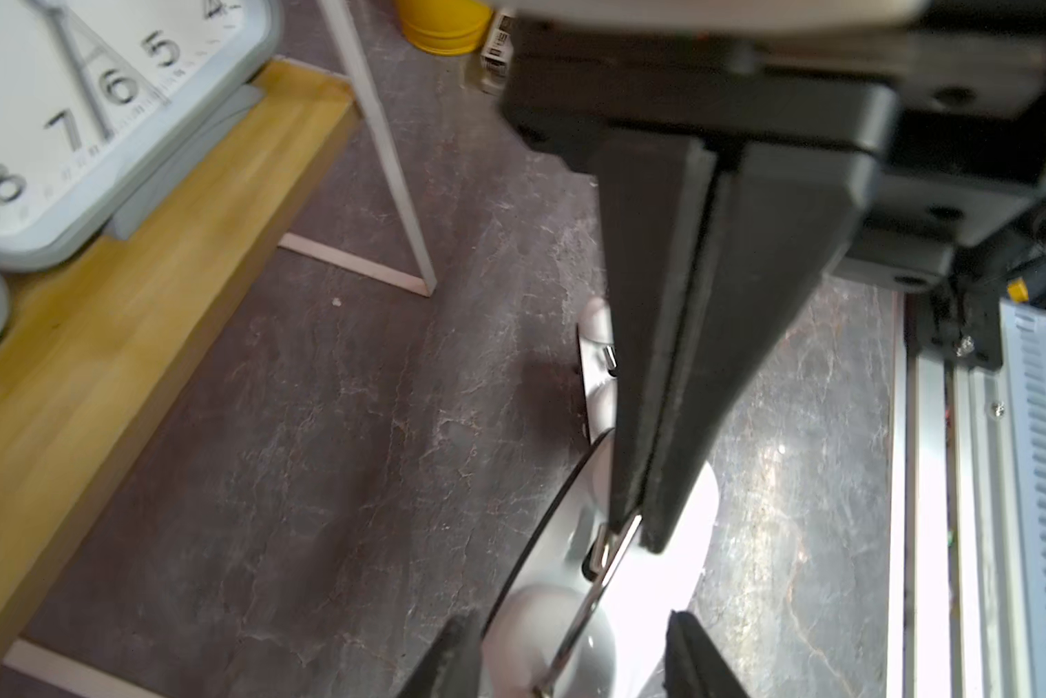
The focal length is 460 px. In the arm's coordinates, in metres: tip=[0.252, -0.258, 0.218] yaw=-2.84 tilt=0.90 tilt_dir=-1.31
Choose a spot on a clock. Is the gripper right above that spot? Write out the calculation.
Clock: at (78, 65)
Spot straight below the gripper: (569, 630)
Gap right in the picture ~ -0.170 m
Gap up in the picture ~ 0.165 m
Picture right, in the arm's axes = (cos(yaw), sin(yaw)) = (cos(-2.84), sin(-2.84)) = (-0.955, -0.297)
Picture up, in the arm's axes = (-sin(yaw), cos(yaw)) = (0.297, -0.955)
Move = gap right * picture right + gap up * picture up = -0.170 * (-0.955, -0.297) + 0.165 * (0.297, -0.955) = (0.211, -0.107) m
Goal = tip + move = (0.252, -0.258) + (0.211, -0.107) = (0.463, -0.365) m
Distance to move = sqrt(0.211**2 + (-0.107)**2) = 0.237 m
Lined up (within 0.02 m)? 0.237 >= 0.02, so no
